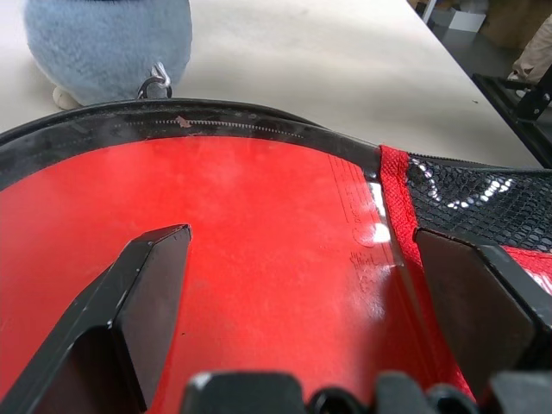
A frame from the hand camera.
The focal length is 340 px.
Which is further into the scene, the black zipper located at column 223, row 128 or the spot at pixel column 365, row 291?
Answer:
black zipper located at column 223, row 128
